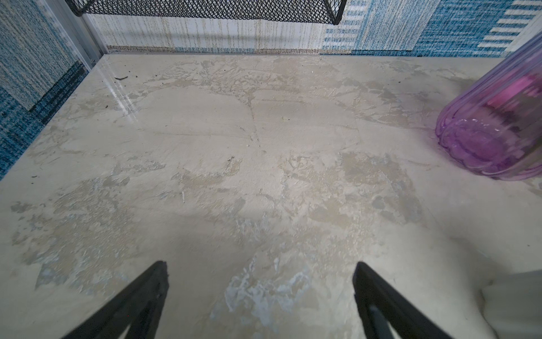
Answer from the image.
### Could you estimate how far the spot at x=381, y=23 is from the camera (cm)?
The spot at x=381, y=23 lies at roughly 35.0 cm from the camera.

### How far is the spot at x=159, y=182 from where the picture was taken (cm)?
The distance from the camera to the spot at x=159, y=182 is 19.3 cm.

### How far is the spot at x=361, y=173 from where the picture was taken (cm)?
By my estimate, the spot at x=361, y=173 is 20.8 cm from the camera.

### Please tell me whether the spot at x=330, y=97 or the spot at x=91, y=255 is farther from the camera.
Measured from the camera, the farther of the spot at x=330, y=97 and the spot at x=91, y=255 is the spot at x=330, y=97.

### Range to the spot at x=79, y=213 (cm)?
The distance from the camera to the spot at x=79, y=213 is 17.2 cm.

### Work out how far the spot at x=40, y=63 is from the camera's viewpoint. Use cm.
The spot at x=40, y=63 lies at roughly 28.5 cm from the camera.

